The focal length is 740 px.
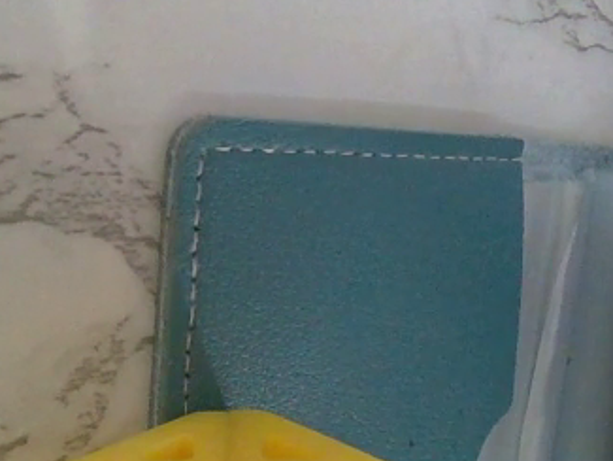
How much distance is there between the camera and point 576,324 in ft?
0.453

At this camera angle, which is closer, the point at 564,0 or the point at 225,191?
the point at 225,191

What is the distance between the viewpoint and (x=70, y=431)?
0.268ft

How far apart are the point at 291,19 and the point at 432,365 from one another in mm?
57

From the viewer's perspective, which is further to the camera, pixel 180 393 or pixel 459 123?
pixel 459 123

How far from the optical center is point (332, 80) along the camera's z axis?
96 millimetres

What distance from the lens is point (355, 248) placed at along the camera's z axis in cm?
10.2

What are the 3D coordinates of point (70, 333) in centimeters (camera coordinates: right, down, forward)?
(-2.6, 1.1, 8.0)

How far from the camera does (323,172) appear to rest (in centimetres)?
9.6

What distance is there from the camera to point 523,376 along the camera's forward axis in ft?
0.435

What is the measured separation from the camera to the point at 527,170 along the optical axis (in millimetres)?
123

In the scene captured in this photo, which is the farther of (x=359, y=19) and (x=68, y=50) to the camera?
(x=359, y=19)

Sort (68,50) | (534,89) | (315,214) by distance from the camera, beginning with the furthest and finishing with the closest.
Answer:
(534,89) > (315,214) > (68,50)

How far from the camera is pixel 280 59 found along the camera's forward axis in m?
0.091

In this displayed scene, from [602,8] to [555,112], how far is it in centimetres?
2.0

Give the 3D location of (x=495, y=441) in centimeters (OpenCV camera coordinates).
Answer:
(3.2, 3.6, 13.1)

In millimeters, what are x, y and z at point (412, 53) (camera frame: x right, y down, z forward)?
(14, -24, 104)

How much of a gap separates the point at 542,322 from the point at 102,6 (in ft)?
0.305

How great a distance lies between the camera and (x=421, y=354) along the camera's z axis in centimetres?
11.5

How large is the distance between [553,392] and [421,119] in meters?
0.062

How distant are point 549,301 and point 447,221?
0.105ft

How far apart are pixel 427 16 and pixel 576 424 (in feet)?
0.261

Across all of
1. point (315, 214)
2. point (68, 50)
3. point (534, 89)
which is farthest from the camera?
point (534, 89)
